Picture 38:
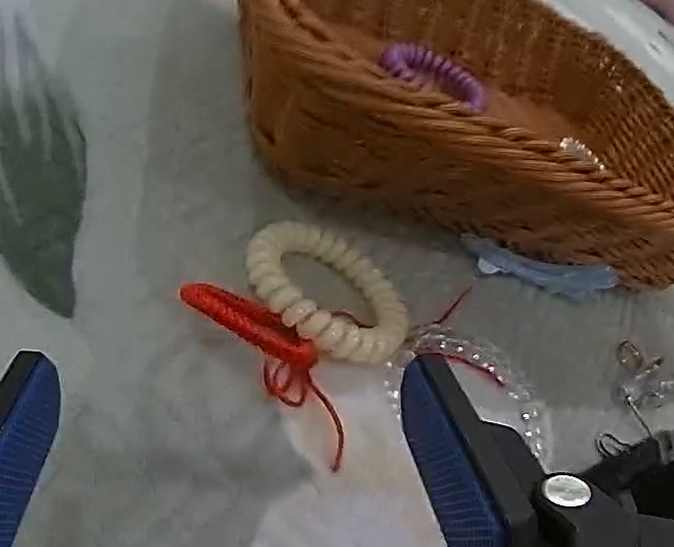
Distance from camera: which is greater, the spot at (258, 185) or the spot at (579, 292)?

the spot at (579, 292)

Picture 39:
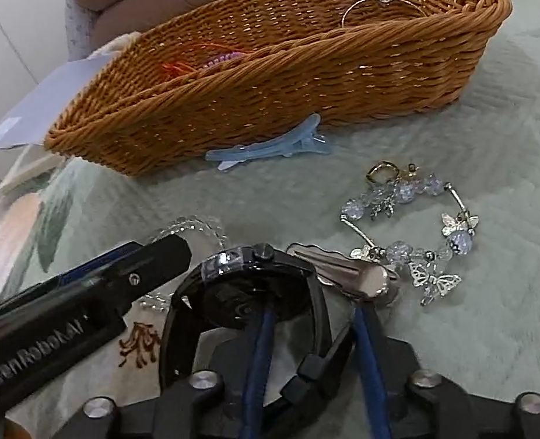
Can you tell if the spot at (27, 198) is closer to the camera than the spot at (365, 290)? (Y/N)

N

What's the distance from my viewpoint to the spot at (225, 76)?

approximately 5.9 inches

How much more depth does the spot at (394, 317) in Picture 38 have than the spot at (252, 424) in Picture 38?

approximately 1.6 inches

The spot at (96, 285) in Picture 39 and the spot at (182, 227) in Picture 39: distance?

approximately 3.9 inches

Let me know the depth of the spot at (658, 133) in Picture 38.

approximately 14.1 inches

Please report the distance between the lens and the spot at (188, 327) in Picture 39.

approximately 4.9 inches

